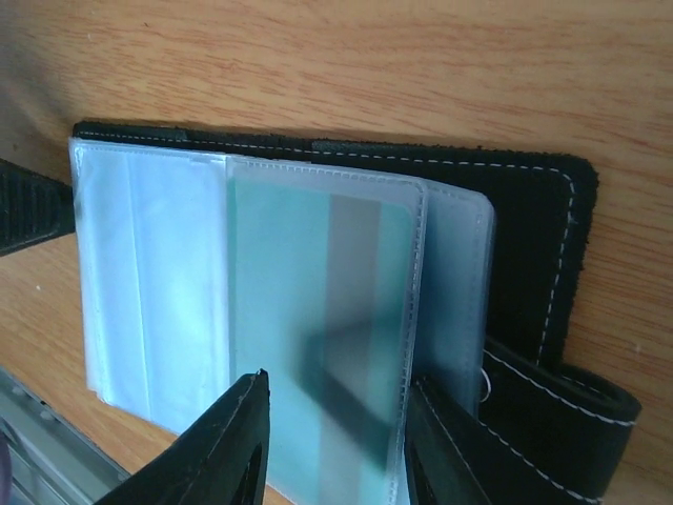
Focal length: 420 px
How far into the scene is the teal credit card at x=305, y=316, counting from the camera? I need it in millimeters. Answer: Roughly 101 mm.
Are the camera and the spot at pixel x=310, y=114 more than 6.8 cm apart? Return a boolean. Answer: True
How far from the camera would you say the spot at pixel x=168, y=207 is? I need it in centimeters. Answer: The camera is 11.9 cm from the spot at pixel x=168, y=207.
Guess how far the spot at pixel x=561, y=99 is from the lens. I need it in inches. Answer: Approximately 2.9 in.
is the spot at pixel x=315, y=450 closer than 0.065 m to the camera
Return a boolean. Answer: False
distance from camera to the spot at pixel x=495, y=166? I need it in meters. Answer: I'd say 0.080 m.
